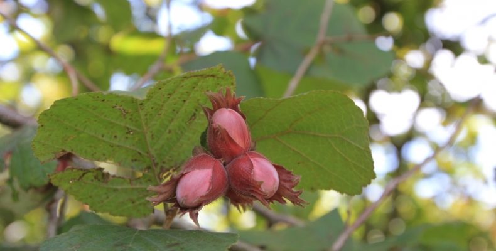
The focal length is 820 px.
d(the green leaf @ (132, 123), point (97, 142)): 0.7 inches
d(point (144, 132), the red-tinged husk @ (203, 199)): 2.2 inches
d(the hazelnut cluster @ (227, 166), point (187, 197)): 0.8 inches
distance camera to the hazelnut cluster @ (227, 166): 11.7 inches
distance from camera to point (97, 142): 12.9 inches
